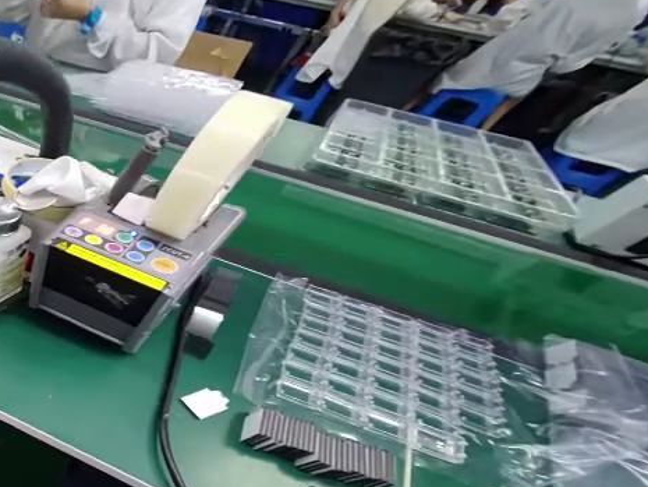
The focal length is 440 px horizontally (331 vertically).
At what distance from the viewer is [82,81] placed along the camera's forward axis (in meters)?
0.957

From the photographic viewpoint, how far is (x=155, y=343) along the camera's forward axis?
15.54 inches

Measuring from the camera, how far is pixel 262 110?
1.012 ft

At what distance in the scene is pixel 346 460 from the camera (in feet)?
1.182

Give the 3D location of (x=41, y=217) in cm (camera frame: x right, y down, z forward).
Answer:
(-19.4, -4.3, 33.1)

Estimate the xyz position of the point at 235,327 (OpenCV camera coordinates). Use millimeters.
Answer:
(-60, 100, 462)

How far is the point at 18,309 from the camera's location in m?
0.338

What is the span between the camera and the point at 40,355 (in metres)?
0.318

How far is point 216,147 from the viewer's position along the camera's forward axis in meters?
0.286

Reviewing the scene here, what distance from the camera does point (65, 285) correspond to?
31.6 centimetres

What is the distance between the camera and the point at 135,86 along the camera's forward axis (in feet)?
2.769

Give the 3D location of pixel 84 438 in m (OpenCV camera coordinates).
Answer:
(-0.139, 0.185, 0.283)
